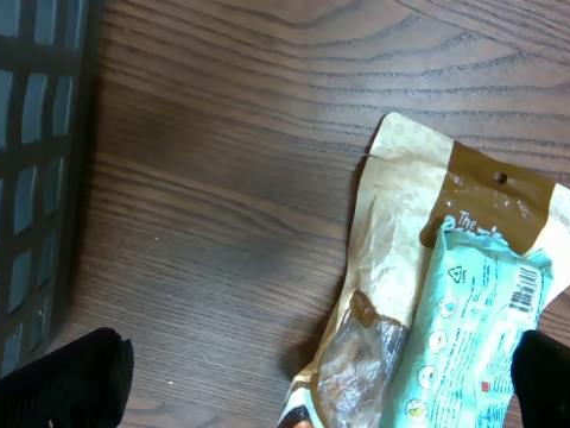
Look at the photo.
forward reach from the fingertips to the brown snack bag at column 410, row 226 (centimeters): 11.6
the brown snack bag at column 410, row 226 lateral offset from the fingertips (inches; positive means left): -2.2
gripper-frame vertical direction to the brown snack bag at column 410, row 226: down
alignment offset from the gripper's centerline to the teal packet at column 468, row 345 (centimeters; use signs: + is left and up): (-8.6, -8.1)
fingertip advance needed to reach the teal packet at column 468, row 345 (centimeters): 8.4
